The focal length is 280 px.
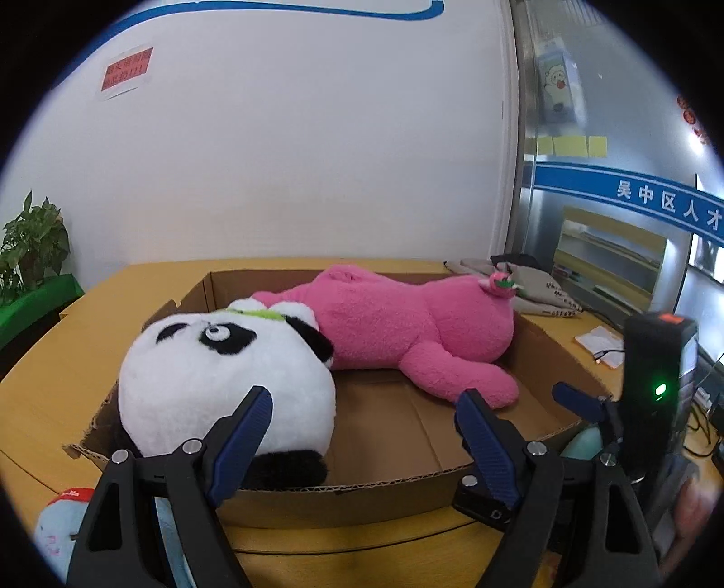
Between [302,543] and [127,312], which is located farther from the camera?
[127,312]

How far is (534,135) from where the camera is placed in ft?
2.335

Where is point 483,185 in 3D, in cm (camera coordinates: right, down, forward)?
(41.2, -43.0, 81.0)

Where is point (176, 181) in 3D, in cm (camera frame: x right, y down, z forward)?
(-55.1, -38.3, 61.5)

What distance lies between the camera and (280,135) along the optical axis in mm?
636

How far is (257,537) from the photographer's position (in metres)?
0.138

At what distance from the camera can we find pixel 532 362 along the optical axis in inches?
11.75

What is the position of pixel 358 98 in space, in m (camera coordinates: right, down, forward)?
(-0.013, -0.614, 0.626)

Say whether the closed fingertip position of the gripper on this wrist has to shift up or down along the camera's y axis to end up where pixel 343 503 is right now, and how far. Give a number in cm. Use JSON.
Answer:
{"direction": "down", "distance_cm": 6.9}

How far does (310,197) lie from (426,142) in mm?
397

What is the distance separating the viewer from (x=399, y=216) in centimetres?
80.8

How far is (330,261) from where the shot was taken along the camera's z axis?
0.783m

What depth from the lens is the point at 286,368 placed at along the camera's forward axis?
14.5cm

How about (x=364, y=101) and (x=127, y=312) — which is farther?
(x=364, y=101)

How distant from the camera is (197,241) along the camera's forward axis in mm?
709

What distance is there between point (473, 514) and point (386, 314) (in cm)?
20.6

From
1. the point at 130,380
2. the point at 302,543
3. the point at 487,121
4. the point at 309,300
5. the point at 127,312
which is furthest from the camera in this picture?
the point at 487,121

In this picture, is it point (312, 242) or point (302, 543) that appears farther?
point (312, 242)

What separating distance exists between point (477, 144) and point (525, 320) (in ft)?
2.401

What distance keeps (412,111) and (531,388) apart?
0.795m

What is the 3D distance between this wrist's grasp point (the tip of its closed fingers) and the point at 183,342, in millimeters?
105

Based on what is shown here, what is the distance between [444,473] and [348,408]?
0.150 m

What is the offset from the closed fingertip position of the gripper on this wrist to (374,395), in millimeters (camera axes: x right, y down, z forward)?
(13, 55, 153)

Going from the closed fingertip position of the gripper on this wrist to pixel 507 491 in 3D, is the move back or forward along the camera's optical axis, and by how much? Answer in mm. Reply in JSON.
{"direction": "back", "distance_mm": 73}

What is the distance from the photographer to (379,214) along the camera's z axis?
2.602ft

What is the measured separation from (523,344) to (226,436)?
0.350 metres

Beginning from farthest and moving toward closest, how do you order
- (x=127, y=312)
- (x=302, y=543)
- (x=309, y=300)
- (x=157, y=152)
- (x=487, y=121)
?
(x=487, y=121) → (x=157, y=152) → (x=127, y=312) → (x=309, y=300) → (x=302, y=543)
